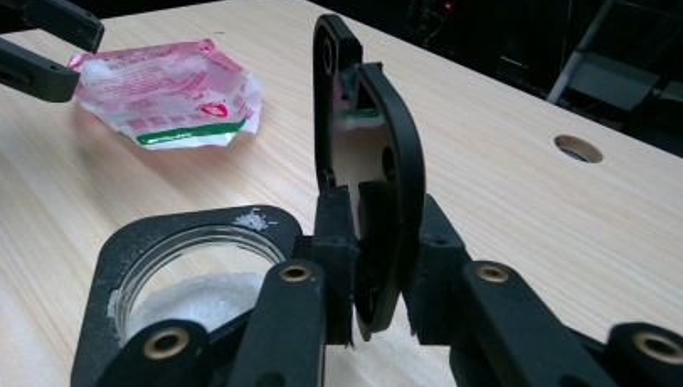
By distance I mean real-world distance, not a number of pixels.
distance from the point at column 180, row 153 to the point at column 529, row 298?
The distance is about 29.0 centimetres.
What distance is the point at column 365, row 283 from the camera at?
The point at column 365, row 283 sits about 9.8 centimetres away.
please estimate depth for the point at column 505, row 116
The point at column 505, row 116 sits about 41.9 centimetres away.
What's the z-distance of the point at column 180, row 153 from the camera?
Approximately 29.7 centimetres.
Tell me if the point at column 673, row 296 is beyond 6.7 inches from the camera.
Yes.
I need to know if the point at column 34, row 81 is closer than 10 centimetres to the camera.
No.
